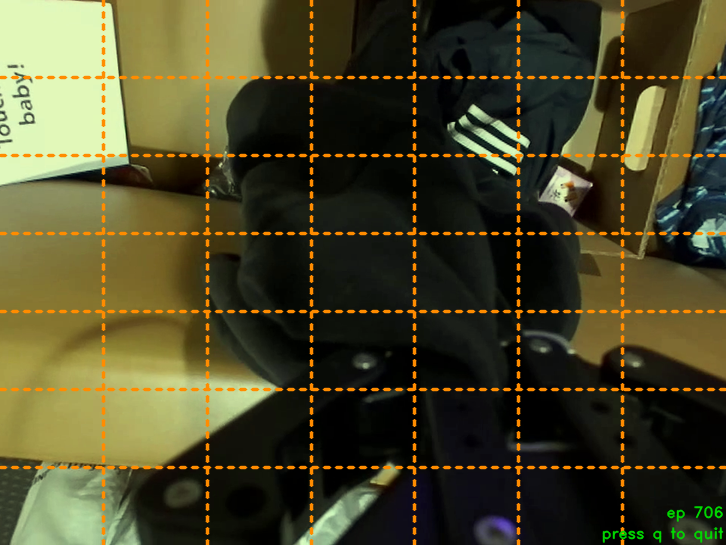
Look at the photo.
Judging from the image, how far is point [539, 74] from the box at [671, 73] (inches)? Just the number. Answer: 7.1
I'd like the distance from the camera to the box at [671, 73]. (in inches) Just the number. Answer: 27.7
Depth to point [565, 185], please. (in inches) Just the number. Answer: 34.3
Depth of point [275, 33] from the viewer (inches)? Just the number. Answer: 33.4
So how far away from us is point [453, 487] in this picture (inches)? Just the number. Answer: 3.0
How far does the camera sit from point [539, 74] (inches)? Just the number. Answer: 26.4
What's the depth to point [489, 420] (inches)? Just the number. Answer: 3.8
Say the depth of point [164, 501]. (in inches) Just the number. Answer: 3.3
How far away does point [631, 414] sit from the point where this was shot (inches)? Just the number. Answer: 3.8
